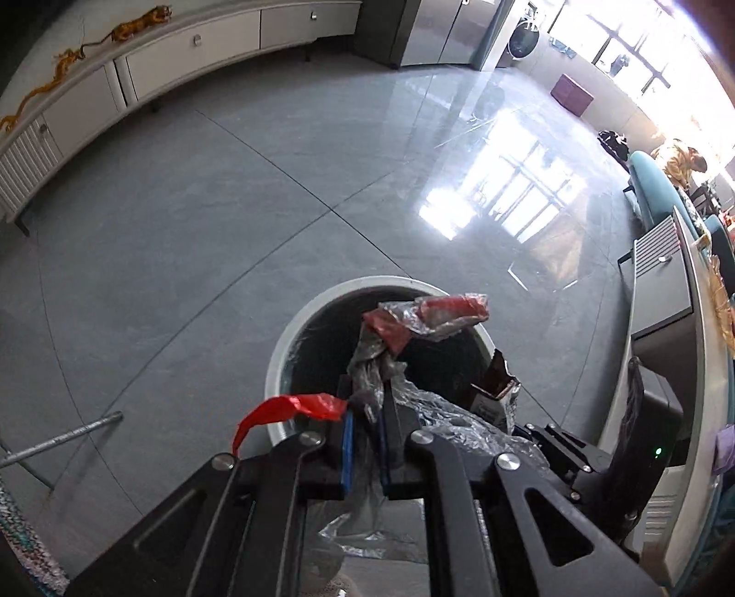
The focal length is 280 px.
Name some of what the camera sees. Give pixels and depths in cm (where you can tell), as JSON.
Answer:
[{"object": "long white low cabinet", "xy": [193, 60]}, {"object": "metal rod", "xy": [60, 441]}, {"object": "round white trash bin", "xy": [294, 331], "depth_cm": 25.4}]

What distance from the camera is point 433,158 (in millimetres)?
794

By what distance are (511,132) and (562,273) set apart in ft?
2.69

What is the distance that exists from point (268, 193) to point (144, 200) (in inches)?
14.78

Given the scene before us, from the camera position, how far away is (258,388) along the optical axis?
0.47 meters

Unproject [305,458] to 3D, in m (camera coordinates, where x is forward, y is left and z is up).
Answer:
(0.069, 0.016, -0.041)

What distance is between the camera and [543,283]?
2.270 ft

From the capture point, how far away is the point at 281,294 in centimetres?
54.1

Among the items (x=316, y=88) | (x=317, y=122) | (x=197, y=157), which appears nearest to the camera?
(x=197, y=157)

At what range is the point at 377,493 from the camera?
10.3 centimetres

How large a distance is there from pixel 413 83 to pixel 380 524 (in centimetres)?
154.2

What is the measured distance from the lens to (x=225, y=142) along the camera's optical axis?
2.231 ft

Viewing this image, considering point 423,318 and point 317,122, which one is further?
point 317,122

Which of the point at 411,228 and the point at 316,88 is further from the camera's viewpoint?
the point at 316,88

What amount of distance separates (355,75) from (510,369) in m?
1.34

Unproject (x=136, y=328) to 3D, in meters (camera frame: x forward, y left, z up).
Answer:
(0.453, 0.479, -0.039)

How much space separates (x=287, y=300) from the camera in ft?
1.77

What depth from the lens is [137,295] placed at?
1.562ft
